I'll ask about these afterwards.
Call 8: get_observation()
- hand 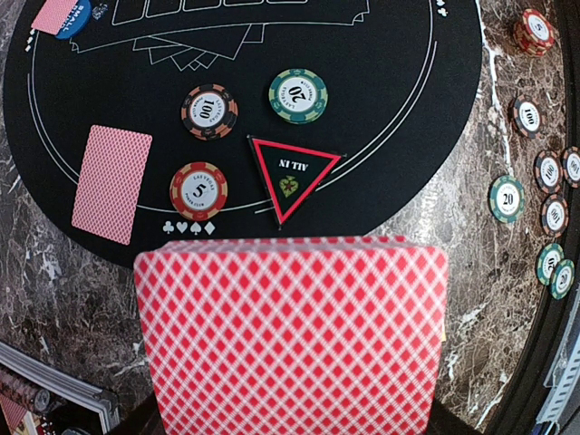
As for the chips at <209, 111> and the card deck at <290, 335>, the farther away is the chips.
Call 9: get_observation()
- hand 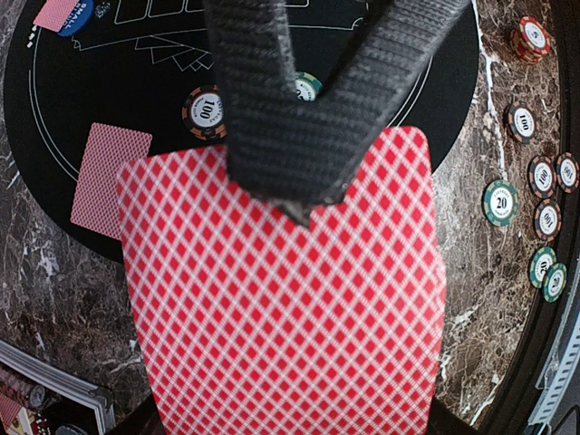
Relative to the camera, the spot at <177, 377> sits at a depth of 6.0 cm.
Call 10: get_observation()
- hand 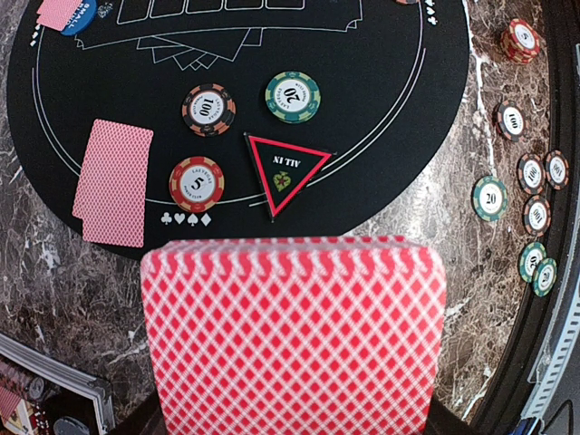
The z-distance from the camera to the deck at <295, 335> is 5.6 cm.
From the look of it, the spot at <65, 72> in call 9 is 22.0 cm from the camera.
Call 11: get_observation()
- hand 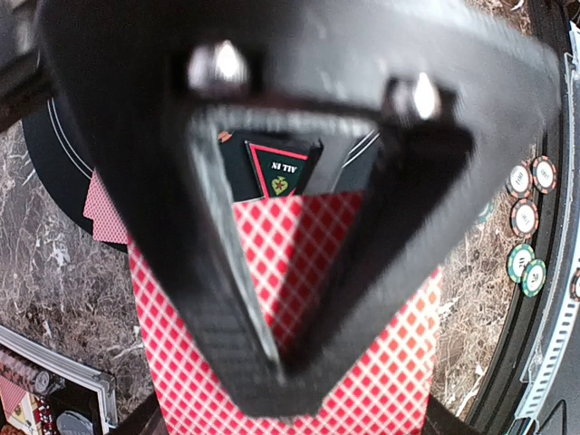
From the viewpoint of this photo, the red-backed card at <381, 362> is 5.6 cm away.
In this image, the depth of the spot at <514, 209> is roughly 24.6 cm.
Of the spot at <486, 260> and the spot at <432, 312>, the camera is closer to the spot at <432, 312>.
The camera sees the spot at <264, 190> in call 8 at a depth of 21.8 cm.
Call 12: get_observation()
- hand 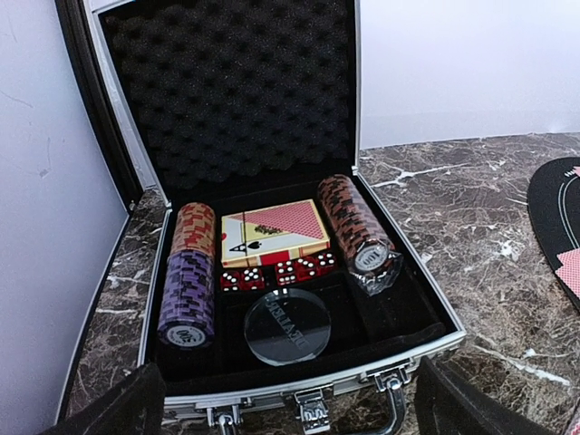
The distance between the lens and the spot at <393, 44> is 37.9 cm.
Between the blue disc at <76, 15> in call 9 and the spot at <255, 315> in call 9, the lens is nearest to the spot at <255, 315> in call 9.
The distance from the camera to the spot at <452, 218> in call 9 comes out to 22.2 cm.
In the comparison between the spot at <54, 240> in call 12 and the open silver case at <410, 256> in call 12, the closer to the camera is the open silver case at <410, 256> in call 12.
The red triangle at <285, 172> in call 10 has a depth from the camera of 22.0 cm.
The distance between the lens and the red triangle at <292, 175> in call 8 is 20.7 cm.
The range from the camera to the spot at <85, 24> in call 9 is 21.5 cm.
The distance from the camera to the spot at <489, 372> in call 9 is 22.8 cm.
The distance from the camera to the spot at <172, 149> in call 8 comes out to 22.0 cm.
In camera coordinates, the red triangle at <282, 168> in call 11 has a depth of 24.0 cm.
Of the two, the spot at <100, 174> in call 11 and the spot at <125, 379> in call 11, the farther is the spot at <125, 379> in call 11.
